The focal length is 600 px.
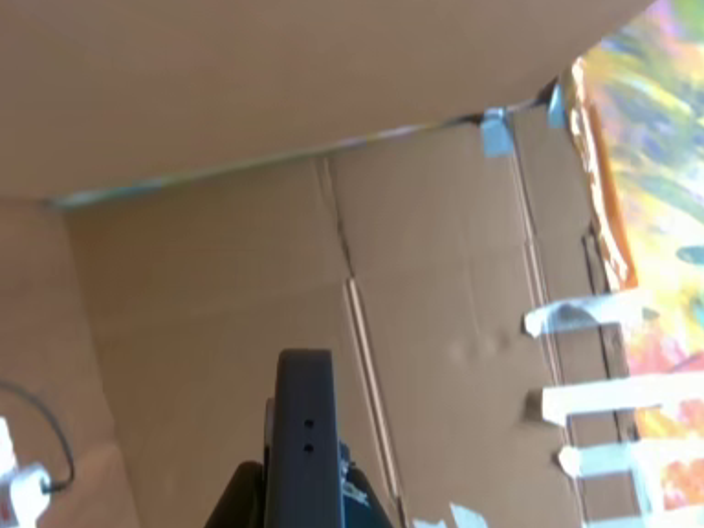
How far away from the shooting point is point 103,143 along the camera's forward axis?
0.623 metres

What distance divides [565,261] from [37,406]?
0.806 metres

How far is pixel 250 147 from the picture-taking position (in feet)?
2.724

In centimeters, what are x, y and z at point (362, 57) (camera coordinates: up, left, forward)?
(18.5, -0.8, 54.2)

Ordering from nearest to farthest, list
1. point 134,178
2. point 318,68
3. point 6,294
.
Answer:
1. point 318,68
2. point 6,294
3. point 134,178

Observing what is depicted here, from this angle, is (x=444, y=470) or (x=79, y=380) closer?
(x=79, y=380)

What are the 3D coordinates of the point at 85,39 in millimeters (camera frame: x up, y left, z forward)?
(140, 167, 364)

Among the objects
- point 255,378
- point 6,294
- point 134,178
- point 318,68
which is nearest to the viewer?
point 318,68

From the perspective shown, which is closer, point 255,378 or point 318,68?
point 318,68

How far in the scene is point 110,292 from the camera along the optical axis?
37.11 inches

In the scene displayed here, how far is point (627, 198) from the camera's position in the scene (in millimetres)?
985

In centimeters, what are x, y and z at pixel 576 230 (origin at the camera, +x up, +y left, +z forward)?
(5.3, -35.6, 98.0)

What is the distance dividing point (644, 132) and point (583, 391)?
1.395 ft

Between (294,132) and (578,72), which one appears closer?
(294,132)

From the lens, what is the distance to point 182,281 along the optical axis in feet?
3.113

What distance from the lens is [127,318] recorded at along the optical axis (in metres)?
0.946

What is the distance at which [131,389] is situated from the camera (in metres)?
0.952

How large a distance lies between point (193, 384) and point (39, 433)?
277 millimetres

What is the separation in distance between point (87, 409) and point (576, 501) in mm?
805

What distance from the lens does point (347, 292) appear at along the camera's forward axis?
37.98 inches

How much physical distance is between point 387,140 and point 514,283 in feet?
1.003

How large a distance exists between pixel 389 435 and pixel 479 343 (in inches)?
8.27

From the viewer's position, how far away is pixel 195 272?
949mm
